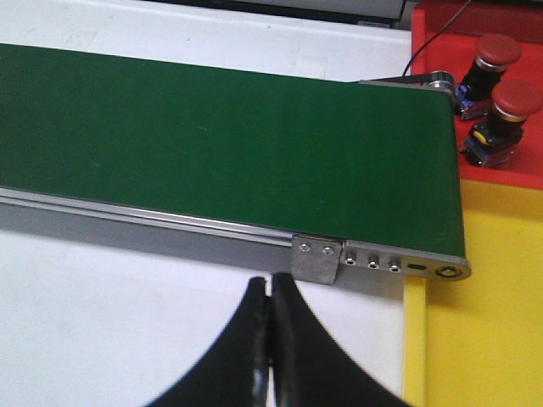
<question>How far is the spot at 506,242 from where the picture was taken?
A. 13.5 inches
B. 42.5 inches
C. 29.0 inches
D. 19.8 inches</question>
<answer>A</answer>
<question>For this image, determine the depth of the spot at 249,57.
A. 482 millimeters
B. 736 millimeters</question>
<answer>A</answer>
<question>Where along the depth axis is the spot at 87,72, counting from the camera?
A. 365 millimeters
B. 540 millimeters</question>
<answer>A</answer>
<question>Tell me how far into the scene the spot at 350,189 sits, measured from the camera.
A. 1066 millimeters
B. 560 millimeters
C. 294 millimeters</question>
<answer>C</answer>
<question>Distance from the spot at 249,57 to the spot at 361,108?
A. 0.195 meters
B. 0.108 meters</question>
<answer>A</answer>
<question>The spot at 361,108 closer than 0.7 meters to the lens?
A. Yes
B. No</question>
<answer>A</answer>
